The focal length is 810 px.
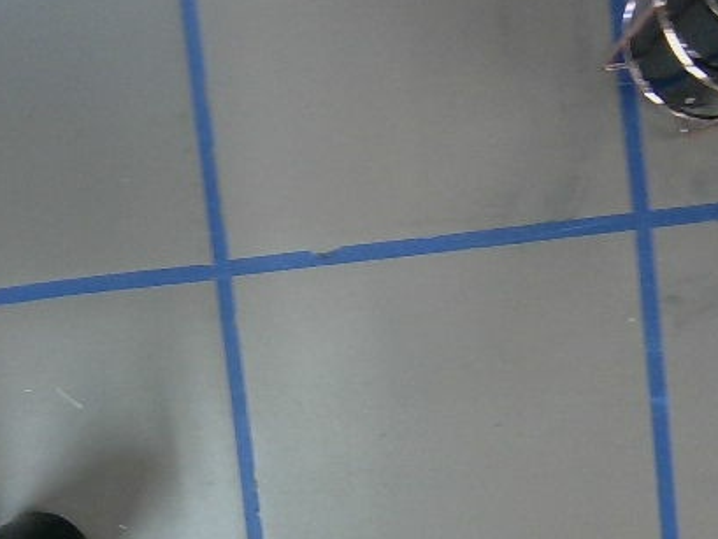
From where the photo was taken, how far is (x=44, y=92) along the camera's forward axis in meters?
0.488

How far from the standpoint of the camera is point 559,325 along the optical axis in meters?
0.468

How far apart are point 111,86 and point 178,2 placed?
63mm

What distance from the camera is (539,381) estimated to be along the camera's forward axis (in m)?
0.469

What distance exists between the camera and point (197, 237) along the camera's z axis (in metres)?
0.483

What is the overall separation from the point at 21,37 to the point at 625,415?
418 mm

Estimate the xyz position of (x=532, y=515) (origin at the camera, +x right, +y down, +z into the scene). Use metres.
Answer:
(0.103, 0.145, 0.471)

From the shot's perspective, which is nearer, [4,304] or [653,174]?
[653,174]

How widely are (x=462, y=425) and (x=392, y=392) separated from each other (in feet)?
0.150

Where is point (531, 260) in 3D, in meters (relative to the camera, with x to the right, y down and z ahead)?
(0.099, -0.005, 0.469)

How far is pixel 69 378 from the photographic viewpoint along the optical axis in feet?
1.610

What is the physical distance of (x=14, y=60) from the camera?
1.605 ft

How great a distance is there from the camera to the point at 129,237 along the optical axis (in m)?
0.486

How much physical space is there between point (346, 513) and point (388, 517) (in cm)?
2.5

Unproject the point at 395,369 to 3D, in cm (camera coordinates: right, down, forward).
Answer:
(2.2, 5.9, 47.6)

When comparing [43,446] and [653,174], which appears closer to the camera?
[653,174]

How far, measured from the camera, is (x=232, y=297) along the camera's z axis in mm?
482

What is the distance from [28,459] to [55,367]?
2.37 inches

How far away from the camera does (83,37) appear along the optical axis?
486 mm

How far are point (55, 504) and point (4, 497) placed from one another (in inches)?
1.30
